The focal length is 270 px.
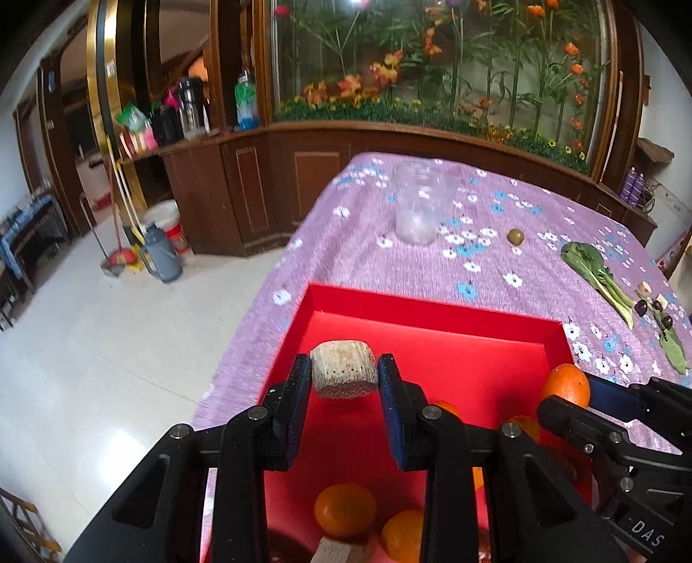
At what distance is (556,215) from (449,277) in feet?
1.321

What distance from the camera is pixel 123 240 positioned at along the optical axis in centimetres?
155.5

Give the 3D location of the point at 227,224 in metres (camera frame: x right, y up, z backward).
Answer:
(-0.664, 0.378, -1.360)

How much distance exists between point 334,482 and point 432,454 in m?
0.107

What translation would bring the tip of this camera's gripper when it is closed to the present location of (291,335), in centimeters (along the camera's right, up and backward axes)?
(-3.9, 0.3, -5.9)

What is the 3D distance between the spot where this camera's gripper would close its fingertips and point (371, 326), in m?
0.097

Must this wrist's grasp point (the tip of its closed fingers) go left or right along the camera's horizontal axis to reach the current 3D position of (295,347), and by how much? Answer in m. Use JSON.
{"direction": "left", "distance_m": 0.038}

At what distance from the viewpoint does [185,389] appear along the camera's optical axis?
36.20 inches

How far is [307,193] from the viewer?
1.335 metres

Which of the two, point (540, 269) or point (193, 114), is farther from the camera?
point (193, 114)

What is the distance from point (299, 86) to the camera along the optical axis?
3.293 ft

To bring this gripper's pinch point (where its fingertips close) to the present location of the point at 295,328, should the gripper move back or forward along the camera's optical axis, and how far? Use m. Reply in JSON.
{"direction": "forward", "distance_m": 0.066}

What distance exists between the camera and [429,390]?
18.2cm

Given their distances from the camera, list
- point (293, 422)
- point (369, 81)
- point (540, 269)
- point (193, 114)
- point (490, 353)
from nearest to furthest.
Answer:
point (293, 422) → point (490, 353) → point (540, 269) → point (369, 81) → point (193, 114)

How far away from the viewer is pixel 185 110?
1059 millimetres

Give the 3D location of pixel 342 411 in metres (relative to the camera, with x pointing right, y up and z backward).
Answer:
(-0.002, -0.083, -0.172)

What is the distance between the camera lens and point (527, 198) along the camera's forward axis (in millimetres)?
460

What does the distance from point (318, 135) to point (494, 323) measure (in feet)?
3.945

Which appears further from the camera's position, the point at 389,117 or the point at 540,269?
the point at 389,117

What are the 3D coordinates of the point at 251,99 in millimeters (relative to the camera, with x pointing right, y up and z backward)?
(-446, 916, -970)

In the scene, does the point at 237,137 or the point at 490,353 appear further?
the point at 237,137

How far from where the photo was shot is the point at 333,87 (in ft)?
3.194

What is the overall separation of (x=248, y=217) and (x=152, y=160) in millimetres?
934

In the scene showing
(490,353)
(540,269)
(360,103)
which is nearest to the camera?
(490,353)

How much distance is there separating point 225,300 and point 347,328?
48.35 inches

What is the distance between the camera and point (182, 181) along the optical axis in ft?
3.877

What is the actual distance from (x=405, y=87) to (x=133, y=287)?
6.416ft
